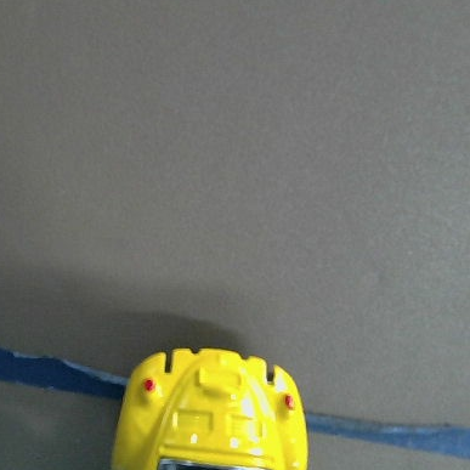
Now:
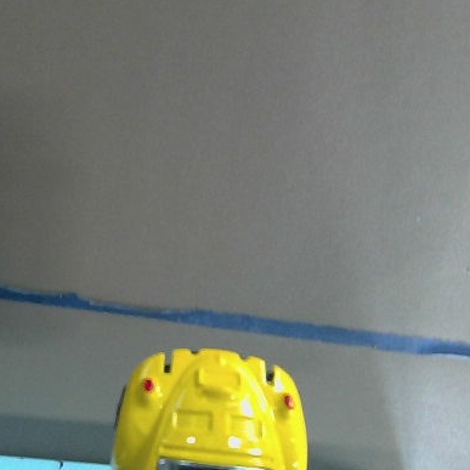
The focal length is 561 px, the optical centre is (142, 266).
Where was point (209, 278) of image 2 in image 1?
out of view
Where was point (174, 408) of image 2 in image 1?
moved
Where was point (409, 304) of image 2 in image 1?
out of view
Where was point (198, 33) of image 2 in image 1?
out of view
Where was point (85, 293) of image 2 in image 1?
hidden
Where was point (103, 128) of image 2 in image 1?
[316, 76]
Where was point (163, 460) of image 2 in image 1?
moved
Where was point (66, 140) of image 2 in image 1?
[238, 99]
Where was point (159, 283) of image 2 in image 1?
[380, 375]
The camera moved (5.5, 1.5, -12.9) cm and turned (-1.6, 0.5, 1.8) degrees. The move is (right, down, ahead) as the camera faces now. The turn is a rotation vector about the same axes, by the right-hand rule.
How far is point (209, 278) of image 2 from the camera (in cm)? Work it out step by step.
In image 1: out of view, so can't triangulate
Depth by eye ≈ 28.1 cm
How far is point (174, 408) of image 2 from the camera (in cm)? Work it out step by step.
In image 1: it moved, so can't triangulate
Depth by eye ≈ 13.0 cm
